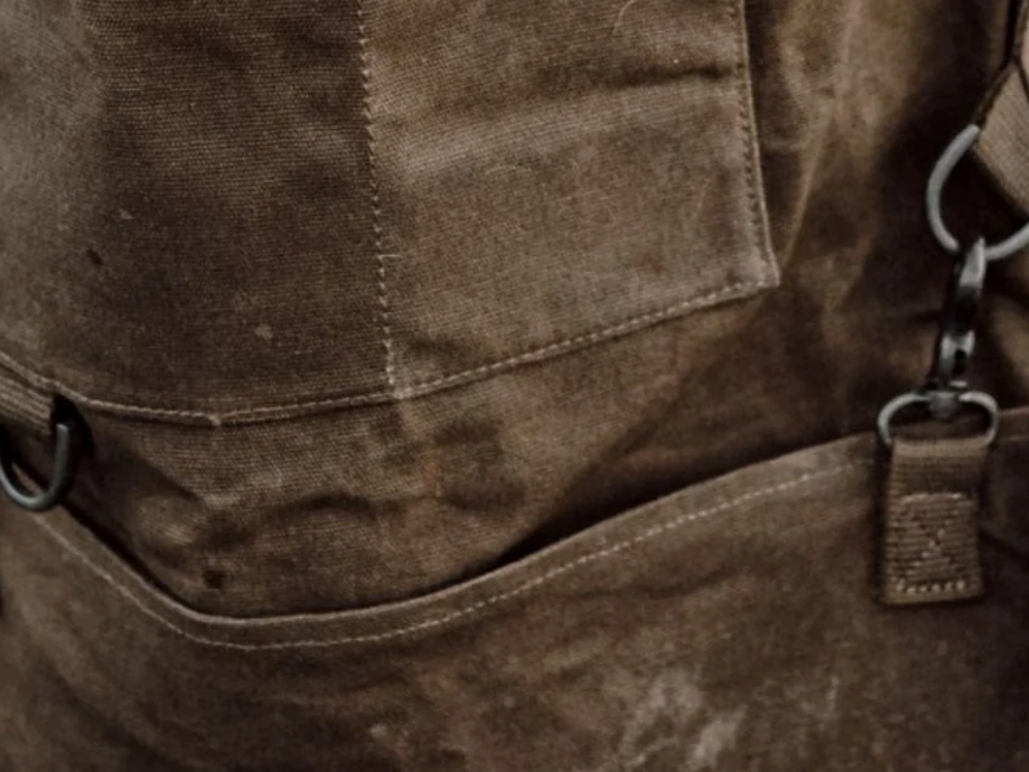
The estimated width of the metal hardware ring located at (x=938, y=205) is 3.2 cm.
The front patch pocket located at (x=345, y=109) sits 85.2 cm from the camera.
In this image, the depth of the metal d-ring located at (x=0, y=463) is roughly 93.8 cm.
Relative to the camera, the metal hardware ring located at (x=938, y=205) sits at a depth of 93.1 cm.
